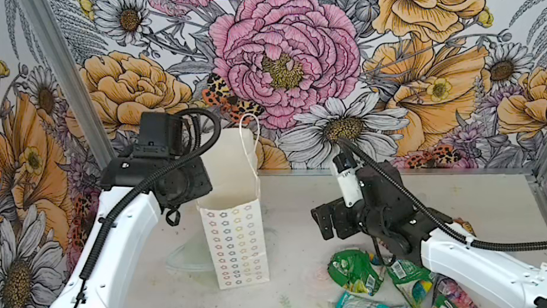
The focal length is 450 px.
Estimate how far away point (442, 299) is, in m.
0.876
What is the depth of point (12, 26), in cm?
85.2
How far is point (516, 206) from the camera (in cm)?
117.7
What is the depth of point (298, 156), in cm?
123.6
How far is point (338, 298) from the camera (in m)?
0.982
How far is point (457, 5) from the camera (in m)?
0.930
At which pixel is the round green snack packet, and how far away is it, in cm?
(351, 268), 97.1 cm
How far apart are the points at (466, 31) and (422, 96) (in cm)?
17.5
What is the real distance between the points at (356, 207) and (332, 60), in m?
0.411
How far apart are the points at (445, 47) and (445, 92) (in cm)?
12.1
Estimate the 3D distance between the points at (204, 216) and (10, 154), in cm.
39.2
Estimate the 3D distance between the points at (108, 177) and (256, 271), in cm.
45.3
